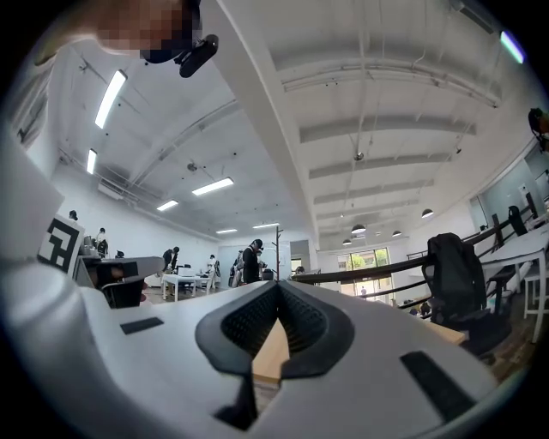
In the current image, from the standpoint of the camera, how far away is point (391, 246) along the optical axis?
5.45 m

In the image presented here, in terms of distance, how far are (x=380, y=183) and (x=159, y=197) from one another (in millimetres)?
9183

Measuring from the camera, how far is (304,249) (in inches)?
246.66

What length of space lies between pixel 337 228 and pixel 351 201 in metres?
2.15

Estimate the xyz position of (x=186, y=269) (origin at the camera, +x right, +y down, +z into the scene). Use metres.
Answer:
(-2.965, 1.717, 3.600)

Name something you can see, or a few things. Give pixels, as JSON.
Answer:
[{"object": "table", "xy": [270, 352]}]

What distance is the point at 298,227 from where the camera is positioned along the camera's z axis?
262.98 inches

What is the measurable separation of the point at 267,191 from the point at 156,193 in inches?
184.13

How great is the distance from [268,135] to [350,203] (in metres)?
5.45

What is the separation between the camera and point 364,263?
5.83m

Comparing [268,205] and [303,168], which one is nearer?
[303,168]

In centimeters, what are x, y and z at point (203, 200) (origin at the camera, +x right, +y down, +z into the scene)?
(-311.2, -74.6, 508.6)

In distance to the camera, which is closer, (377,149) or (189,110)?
(189,110)

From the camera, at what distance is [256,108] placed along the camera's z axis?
80.1 cm

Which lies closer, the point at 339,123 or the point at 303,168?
the point at 339,123

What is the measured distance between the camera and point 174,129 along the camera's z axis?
1952 millimetres

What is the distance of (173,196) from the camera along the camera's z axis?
4.59 m

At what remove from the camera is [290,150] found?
1.23m
